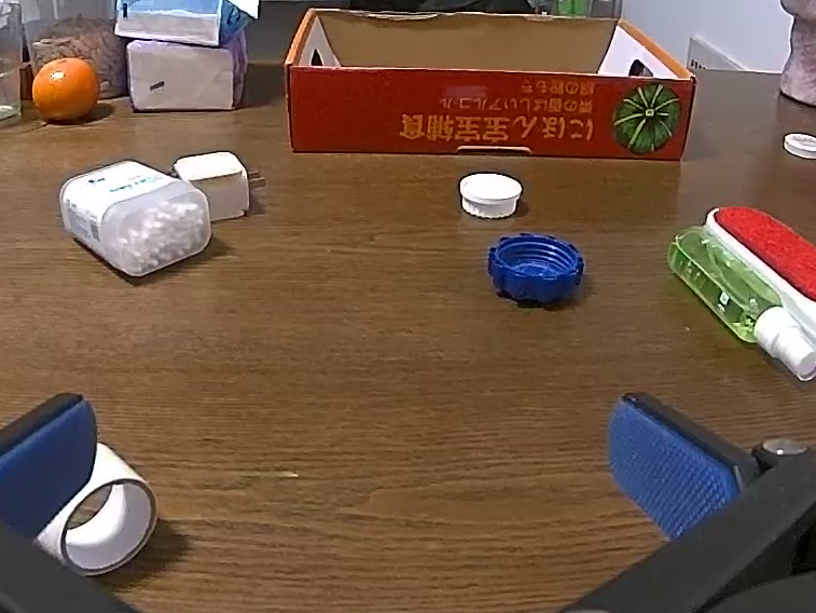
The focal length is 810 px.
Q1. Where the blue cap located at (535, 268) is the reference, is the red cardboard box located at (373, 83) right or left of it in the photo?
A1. Left

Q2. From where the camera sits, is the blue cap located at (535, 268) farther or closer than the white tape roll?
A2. Farther

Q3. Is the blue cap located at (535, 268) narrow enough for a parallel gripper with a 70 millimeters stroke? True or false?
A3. True

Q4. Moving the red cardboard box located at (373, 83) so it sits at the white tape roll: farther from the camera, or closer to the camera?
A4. Closer

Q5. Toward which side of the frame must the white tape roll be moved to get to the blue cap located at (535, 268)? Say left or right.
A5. Right

